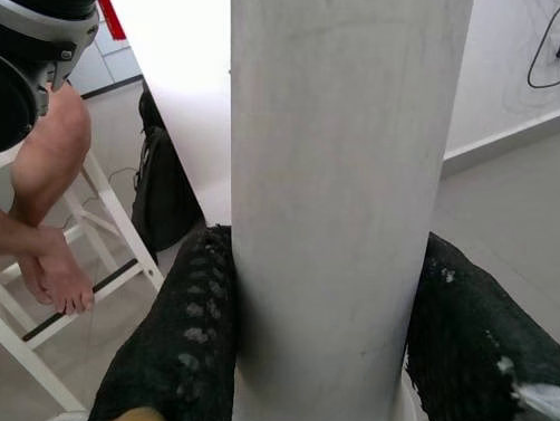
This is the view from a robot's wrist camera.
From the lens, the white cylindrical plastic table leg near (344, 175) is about 62 millimeters away.
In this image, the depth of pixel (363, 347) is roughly 75 millimeters.
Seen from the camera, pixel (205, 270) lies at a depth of 76 millimeters.
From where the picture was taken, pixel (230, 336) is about 72 millimeters away.
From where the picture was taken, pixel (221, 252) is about 82 millimeters away.
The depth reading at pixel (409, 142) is 62 millimeters.
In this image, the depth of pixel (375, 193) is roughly 64 millimeters.
